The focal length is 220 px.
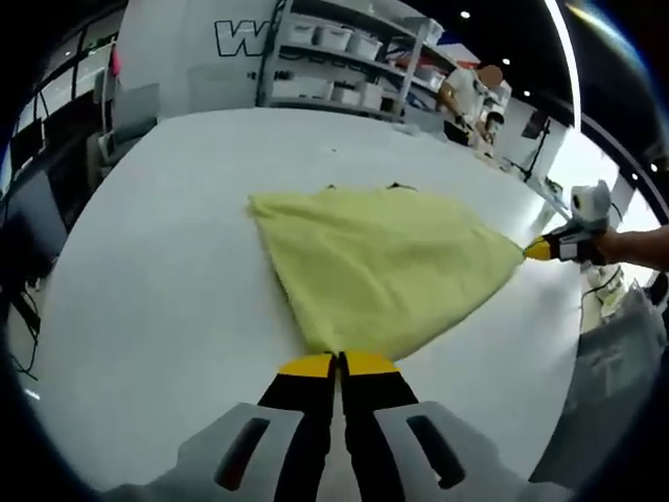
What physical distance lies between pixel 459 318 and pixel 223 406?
0.19 metres

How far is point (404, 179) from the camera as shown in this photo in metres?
0.40

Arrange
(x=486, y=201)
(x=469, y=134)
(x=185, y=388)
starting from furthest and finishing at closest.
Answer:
1. (x=469, y=134)
2. (x=486, y=201)
3. (x=185, y=388)

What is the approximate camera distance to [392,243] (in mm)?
198

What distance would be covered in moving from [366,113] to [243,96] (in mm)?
1583

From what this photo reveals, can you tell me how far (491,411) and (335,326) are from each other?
0.15 metres

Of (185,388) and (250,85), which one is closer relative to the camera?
(185,388)

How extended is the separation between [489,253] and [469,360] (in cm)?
15.3

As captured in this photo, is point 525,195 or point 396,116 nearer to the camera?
point 525,195

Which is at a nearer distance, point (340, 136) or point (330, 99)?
point (340, 136)

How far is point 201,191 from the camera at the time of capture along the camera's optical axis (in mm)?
240

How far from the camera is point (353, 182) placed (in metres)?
0.34

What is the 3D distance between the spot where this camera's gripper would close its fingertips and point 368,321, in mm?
30

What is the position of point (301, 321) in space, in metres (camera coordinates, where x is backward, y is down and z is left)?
(-0.142, 0.047, 0.025)

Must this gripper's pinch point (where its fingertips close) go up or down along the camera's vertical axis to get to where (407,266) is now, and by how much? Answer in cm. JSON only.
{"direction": "up", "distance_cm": 3.7}

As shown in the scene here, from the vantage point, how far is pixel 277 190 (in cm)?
27.2

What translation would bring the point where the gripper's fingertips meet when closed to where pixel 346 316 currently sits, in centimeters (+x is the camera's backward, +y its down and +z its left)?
(-2.0, -0.7, -0.8)

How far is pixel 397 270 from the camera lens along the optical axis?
18.4 cm

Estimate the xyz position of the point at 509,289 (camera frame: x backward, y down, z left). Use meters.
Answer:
(-0.227, 0.051, -0.227)

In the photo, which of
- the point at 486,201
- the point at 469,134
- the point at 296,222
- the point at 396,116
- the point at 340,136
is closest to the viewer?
the point at 296,222

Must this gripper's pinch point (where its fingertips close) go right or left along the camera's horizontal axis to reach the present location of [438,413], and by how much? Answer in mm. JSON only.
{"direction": "right", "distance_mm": 35}

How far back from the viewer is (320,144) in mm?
455

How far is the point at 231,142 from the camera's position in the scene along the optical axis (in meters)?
0.39

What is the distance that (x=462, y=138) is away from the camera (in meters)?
1.43

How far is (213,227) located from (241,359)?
139 millimetres

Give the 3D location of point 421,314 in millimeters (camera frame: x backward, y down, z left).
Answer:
(-155, 48, -63)

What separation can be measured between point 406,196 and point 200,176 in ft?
1.00
